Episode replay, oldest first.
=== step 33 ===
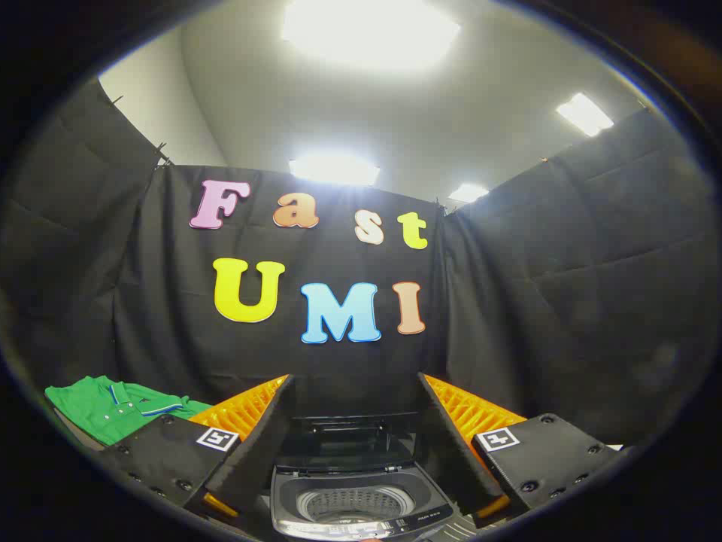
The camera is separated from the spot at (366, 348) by 40.9 in.
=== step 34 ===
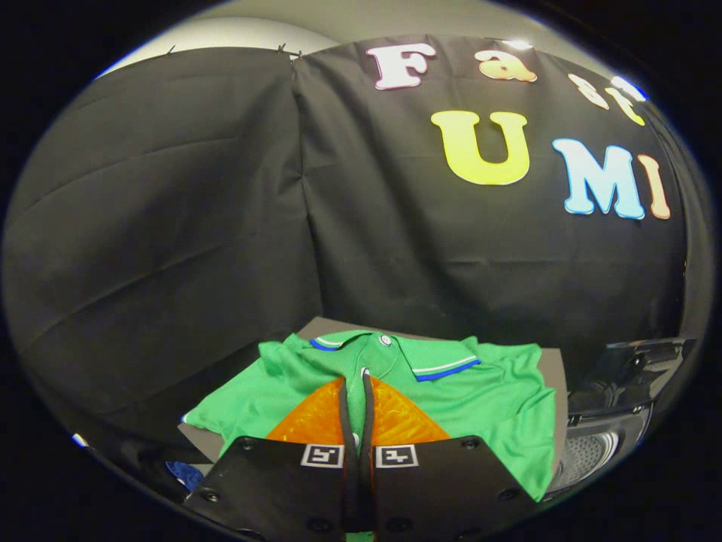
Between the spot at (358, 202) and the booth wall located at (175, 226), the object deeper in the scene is the spot at (358, 202).
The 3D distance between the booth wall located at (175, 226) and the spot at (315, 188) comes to 18.4 in.
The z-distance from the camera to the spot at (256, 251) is 26.4 in.
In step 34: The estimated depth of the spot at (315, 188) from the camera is 30.5 in.
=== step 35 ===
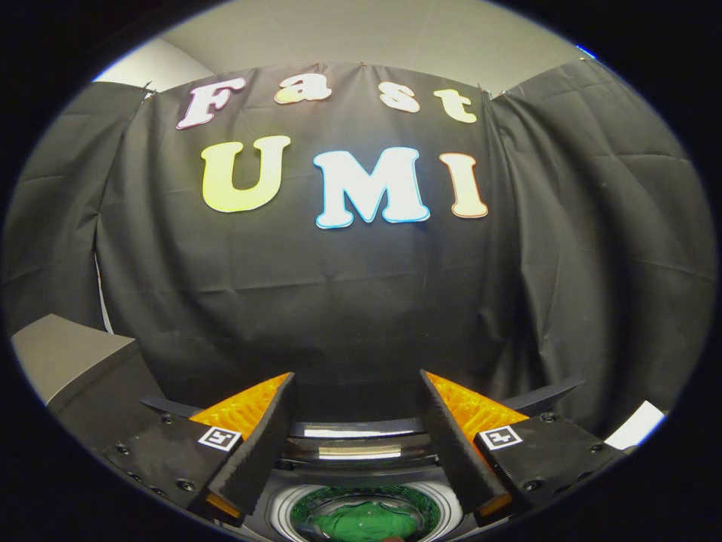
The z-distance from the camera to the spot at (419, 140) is 30.2 in.
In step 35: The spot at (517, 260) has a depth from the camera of 28.3 in.
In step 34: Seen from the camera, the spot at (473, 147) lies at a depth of 24.9 in.
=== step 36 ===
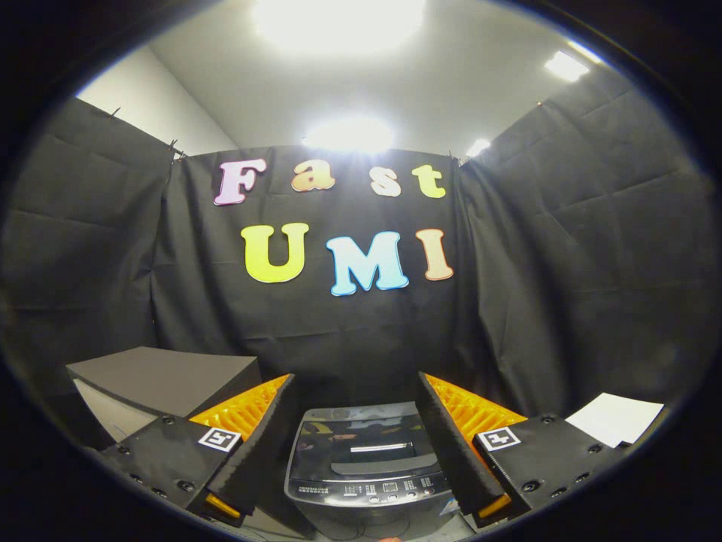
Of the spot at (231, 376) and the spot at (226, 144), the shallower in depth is the spot at (231, 376).
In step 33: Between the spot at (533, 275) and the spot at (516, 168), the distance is 112.8 in.
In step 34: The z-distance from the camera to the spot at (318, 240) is 32.6 in.
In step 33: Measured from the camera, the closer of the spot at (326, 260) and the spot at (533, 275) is the spot at (533, 275).
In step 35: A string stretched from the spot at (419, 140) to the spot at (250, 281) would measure 31.7 in.
